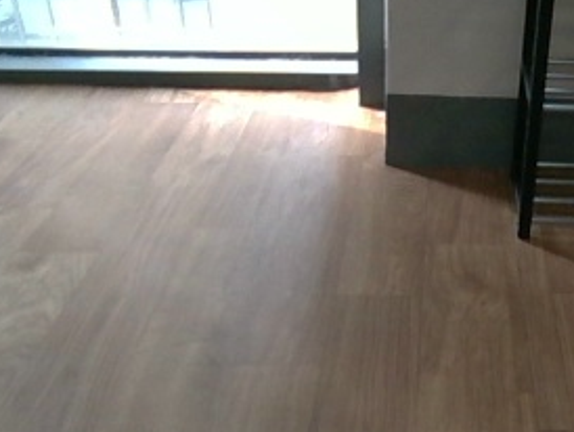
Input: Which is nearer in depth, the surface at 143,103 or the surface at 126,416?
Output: the surface at 126,416
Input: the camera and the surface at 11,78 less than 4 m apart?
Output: yes
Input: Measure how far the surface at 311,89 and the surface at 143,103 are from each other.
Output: about 0.3 m
